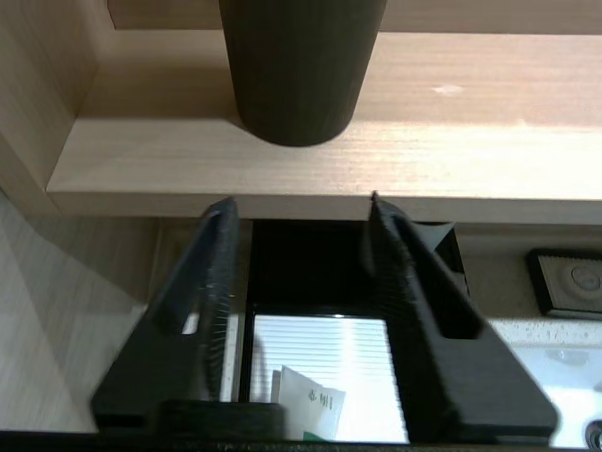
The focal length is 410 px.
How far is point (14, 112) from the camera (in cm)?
15.6
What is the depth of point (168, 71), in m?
0.223
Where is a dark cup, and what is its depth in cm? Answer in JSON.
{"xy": [299, 41], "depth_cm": 14.6}
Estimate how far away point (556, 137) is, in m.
0.197
